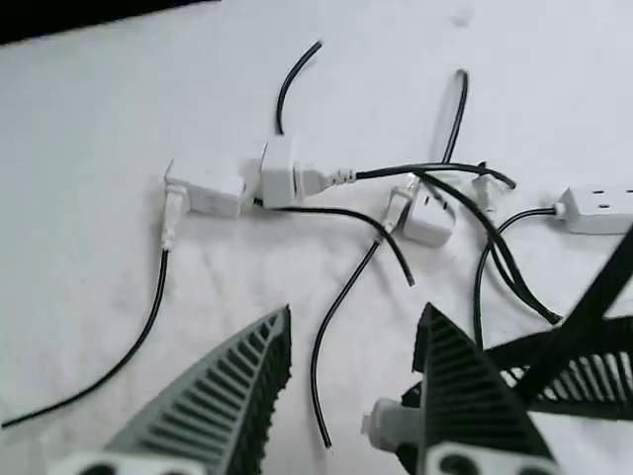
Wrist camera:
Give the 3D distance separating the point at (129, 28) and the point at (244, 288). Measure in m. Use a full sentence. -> As the crow flies, the point at (129, 28) to the point at (244, 288) is 0.222 m.
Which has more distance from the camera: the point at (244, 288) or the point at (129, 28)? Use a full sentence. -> Depth comparison of the point at (129, 28) and the point at (244, 288): the farther is the point at (129, 28).
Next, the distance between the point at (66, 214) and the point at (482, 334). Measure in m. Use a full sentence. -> As the crow flies, the point at (66, 214) to the point at (482, 334) is 0.247 m.
